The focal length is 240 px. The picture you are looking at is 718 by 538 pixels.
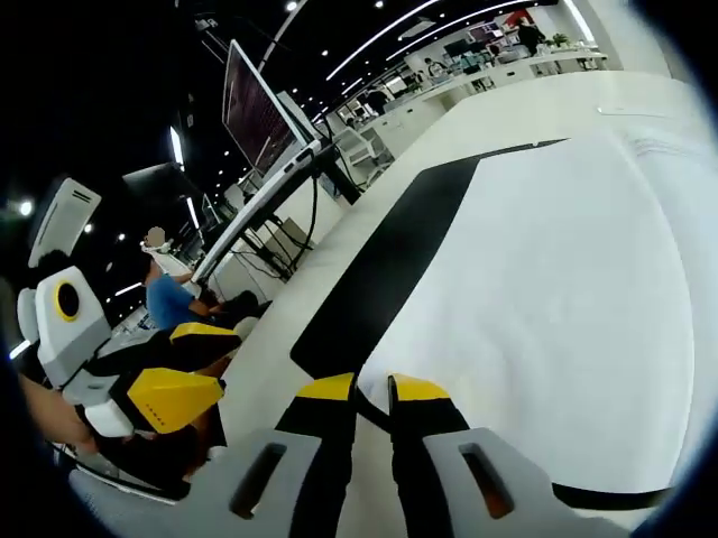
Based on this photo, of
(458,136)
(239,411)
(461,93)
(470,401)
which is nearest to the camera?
(470,401)

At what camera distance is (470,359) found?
10.8cm

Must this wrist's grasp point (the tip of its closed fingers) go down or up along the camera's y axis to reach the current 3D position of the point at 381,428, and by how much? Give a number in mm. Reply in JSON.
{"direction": "down", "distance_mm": 24}

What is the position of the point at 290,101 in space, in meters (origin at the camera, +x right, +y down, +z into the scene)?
(-1.479, -3.264, 3.417)

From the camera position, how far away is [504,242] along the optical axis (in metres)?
0.144

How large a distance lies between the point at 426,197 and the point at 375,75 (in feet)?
19.479

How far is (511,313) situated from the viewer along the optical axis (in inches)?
4.27

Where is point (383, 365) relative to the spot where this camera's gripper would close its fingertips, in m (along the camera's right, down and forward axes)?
(0.005, -0.004, 0.015)

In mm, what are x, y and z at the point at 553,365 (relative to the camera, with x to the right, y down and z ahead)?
(81, 40, 74)

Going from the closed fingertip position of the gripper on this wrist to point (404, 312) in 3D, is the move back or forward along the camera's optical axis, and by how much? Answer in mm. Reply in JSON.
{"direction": "forward", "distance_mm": 37}

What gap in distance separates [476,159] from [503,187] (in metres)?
0.103

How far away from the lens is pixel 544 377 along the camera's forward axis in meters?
0.074

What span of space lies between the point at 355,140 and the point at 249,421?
10.164 ft

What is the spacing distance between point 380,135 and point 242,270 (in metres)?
2.018

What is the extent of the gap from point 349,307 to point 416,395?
0.421 feet

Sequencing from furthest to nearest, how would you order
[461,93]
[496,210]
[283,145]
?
[461,93] > [283,145] > [496,210]

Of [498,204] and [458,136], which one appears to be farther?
[458,136]

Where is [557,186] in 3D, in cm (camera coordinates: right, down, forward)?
(15.3, -7.1, 13.7)

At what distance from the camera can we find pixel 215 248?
0.262 meters

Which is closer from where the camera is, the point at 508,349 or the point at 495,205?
the point at 508,349

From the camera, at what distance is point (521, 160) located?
0.194 metres

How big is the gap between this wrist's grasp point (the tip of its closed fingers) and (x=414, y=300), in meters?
0.064

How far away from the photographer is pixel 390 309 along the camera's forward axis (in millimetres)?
175

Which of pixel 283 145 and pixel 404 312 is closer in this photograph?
pixel 404 312

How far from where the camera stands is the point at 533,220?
0.449 ft

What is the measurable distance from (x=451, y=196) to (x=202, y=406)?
10.53 inches

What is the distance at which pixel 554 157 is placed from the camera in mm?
159
